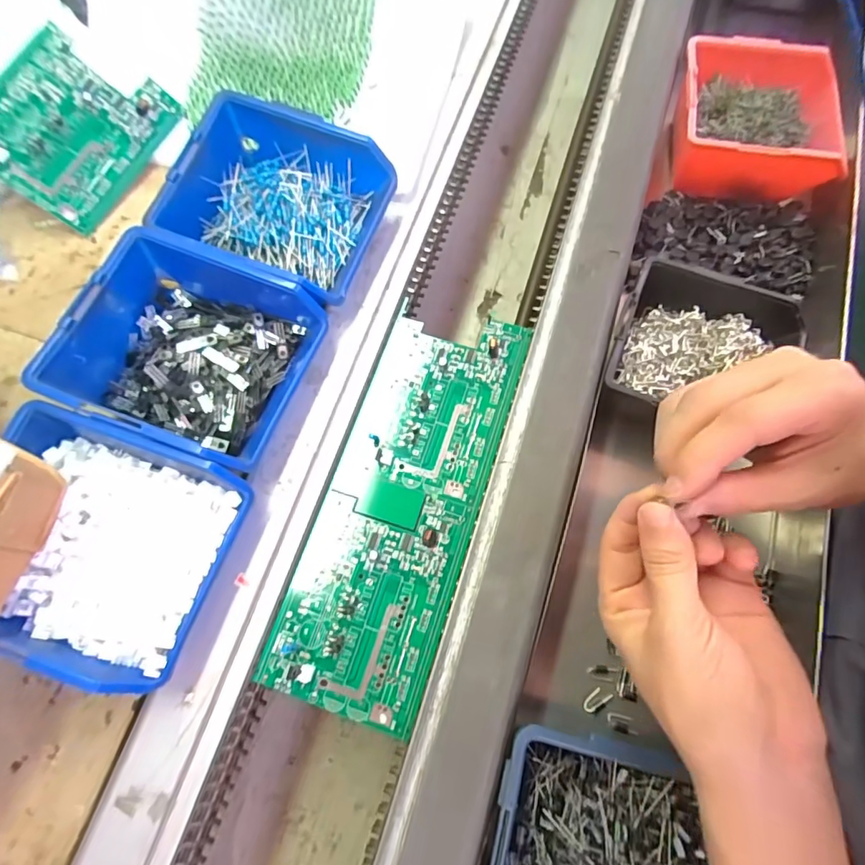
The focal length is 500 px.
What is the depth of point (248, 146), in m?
0.322
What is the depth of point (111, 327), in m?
0.284
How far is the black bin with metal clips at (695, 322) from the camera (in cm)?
35.5
